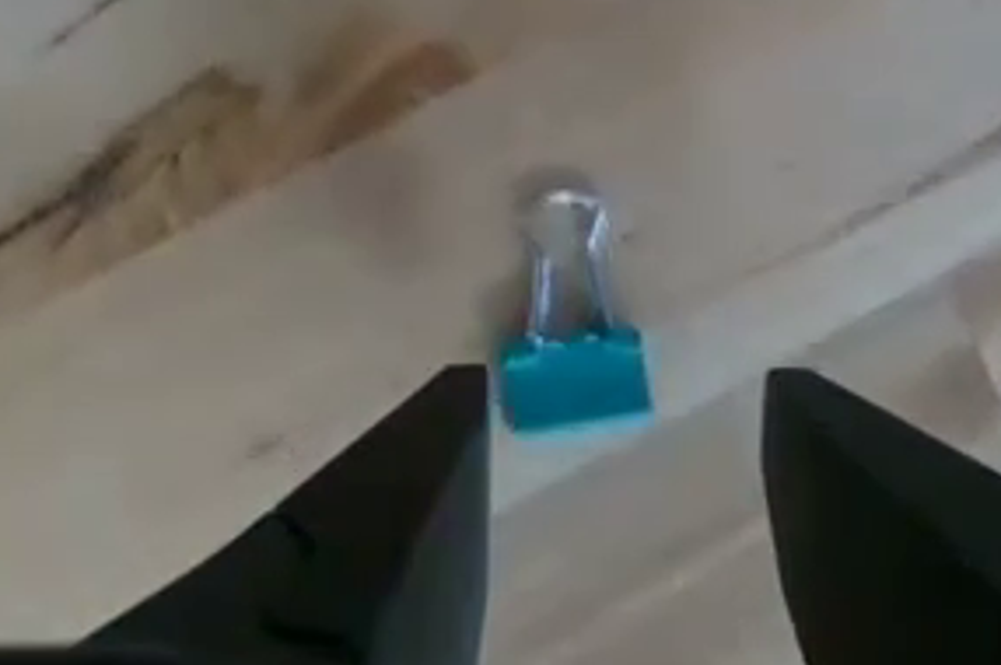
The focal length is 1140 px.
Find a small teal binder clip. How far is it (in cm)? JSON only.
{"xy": [572, 369], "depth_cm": 12.0}
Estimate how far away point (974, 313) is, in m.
0.13
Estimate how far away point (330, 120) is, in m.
0.11
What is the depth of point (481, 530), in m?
0.09
